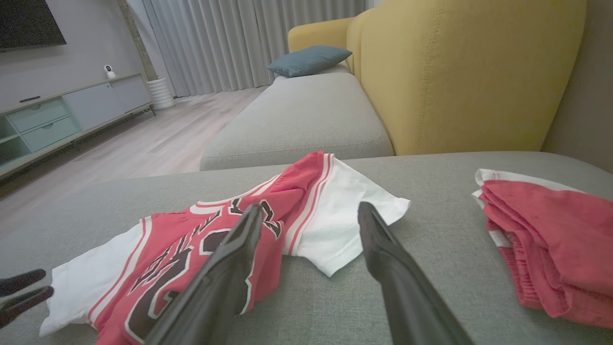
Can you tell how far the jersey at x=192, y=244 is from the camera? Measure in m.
0.179
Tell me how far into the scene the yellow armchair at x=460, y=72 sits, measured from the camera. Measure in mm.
444
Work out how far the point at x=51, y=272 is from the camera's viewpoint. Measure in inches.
11.6
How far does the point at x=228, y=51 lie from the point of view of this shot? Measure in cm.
338.8
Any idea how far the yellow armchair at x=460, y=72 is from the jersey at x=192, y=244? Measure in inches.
21.2
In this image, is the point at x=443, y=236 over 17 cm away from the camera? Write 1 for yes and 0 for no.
1
